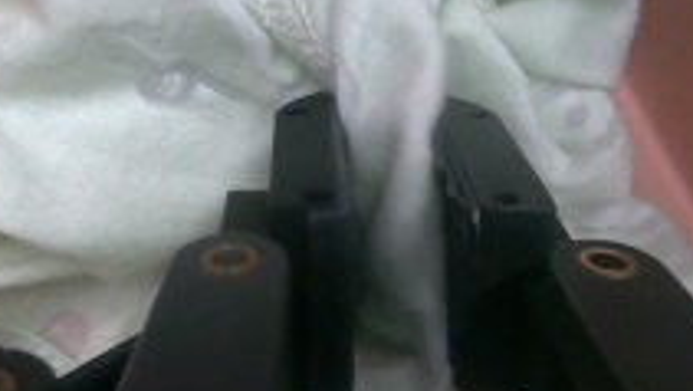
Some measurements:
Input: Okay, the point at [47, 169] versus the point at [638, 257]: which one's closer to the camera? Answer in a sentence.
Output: The point at [638, 257] is closer.
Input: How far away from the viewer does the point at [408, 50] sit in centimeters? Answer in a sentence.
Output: The depth is 10.3 cm.
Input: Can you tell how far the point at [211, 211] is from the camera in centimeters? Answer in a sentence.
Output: That's 10.9 cm.
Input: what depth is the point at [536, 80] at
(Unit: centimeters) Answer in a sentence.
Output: It's 12.0 cm away.
